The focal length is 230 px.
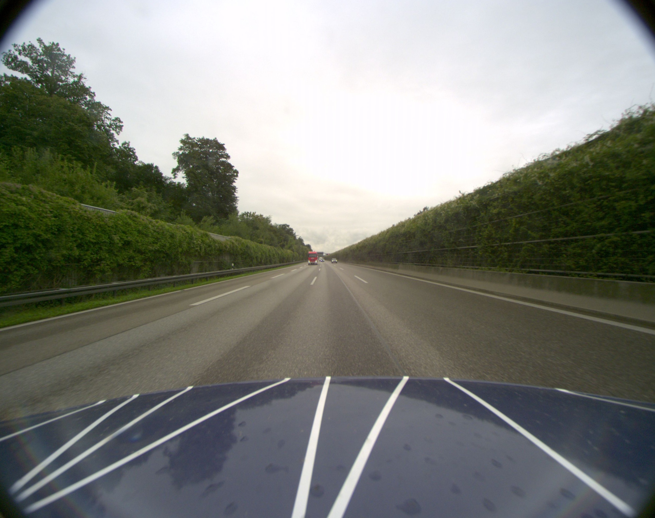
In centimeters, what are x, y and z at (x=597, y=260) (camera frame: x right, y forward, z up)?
(714, 611, 4)

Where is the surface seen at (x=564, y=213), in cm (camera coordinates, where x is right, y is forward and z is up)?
(698, 682, 141)

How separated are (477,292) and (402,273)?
9.97 metres

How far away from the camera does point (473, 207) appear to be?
1078cm

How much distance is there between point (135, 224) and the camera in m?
13.0

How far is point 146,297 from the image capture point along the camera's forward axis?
1108 cm

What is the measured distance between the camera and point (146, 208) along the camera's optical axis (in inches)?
710

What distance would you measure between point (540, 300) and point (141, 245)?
18.2 metres

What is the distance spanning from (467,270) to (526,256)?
3.23m

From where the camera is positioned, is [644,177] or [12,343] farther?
[12,343]

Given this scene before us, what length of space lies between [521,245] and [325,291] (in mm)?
8439

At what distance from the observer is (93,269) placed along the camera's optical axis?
10.9 metres

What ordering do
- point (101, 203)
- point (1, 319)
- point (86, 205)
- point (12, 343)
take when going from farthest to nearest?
point (101, 203)
point (86, 205)
point (1, 319)
point (12, 343)

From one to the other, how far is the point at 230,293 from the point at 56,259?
665 centimetres

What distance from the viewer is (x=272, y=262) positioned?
1801 inches

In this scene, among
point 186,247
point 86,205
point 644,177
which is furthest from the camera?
point 186,247

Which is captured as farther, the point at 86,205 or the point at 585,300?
the point at 86,205

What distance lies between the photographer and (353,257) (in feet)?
191

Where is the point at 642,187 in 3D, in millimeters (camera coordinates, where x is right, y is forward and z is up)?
(6909, 5060, 1634)

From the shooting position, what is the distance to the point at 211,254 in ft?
71.4

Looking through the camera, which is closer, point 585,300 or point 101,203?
point 585,300

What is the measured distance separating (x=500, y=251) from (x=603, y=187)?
4037 mm

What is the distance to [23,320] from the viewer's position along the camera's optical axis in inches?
275
